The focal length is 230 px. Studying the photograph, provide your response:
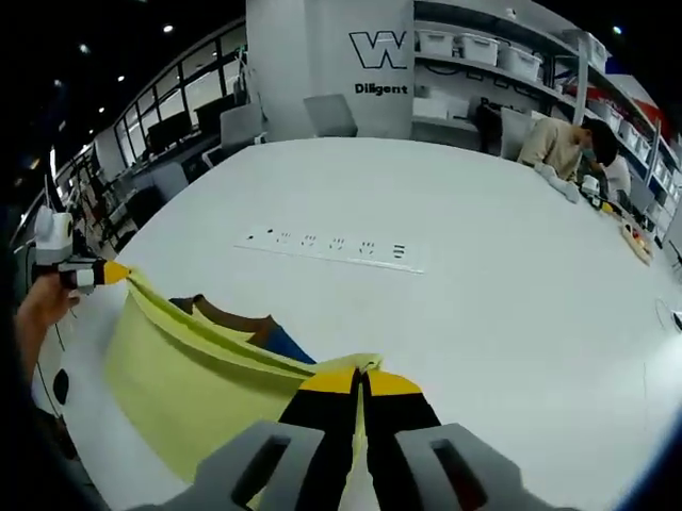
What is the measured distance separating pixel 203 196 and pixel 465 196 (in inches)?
25.20

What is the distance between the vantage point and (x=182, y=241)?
0.348 meters

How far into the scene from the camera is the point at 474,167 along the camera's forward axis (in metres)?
0.514

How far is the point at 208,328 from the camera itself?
17.6cm

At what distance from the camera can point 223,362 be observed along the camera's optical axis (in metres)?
0.170

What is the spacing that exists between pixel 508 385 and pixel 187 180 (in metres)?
2.244

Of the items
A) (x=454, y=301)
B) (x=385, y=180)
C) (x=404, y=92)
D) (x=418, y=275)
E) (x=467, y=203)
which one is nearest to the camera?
(x=454, y=301)

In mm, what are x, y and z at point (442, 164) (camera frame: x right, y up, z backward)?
(233, 272, -519)

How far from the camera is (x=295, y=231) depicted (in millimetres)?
334

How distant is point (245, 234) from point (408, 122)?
2.250 metres

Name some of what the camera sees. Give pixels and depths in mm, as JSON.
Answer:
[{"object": "large white table", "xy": [513, 277], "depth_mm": 249}]

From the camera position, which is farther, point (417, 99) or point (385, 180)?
point (417, 99)

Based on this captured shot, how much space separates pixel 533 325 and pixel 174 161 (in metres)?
2.253

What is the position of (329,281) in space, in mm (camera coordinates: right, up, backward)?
(-29, -17, -261)

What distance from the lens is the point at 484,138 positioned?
130.3cm

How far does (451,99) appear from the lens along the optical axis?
1.387m

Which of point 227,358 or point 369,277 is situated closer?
point 227,358

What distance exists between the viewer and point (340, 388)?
8.6 centimetres
